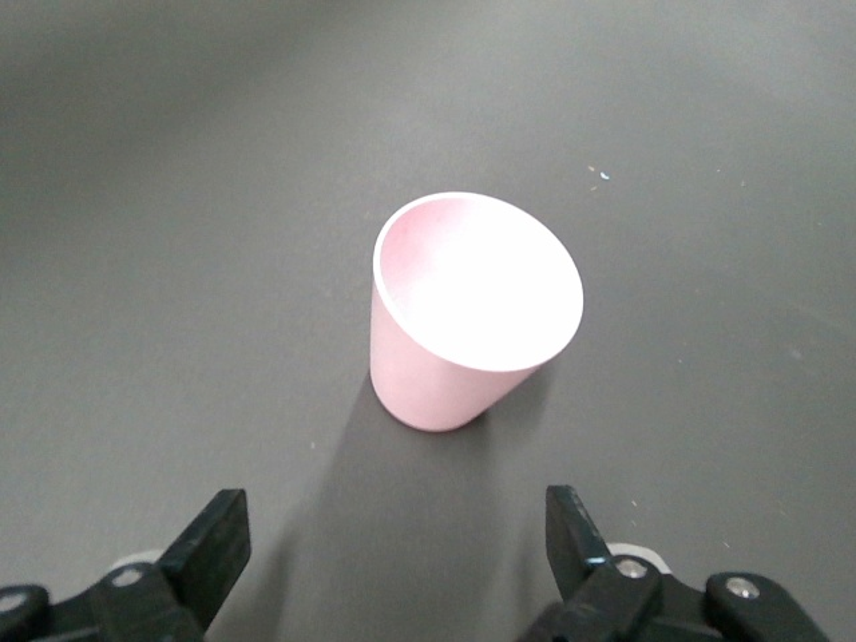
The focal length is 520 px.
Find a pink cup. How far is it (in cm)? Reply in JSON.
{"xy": [476, 293], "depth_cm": 23.3}
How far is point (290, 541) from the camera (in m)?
0.194
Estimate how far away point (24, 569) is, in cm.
17.1
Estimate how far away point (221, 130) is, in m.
0.296
